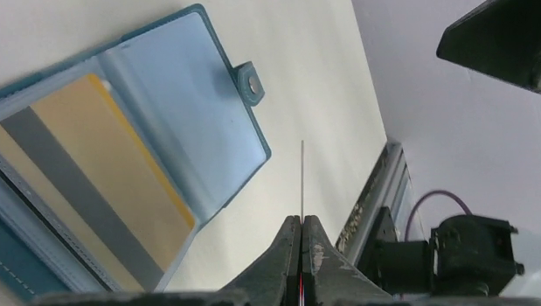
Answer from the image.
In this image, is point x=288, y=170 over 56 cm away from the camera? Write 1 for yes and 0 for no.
0

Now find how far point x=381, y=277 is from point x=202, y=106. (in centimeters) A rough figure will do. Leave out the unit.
31

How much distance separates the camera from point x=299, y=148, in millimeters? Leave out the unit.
336

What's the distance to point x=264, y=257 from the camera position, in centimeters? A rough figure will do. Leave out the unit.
10

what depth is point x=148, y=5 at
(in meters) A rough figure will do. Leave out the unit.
0.21

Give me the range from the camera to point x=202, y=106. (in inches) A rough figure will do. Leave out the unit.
8

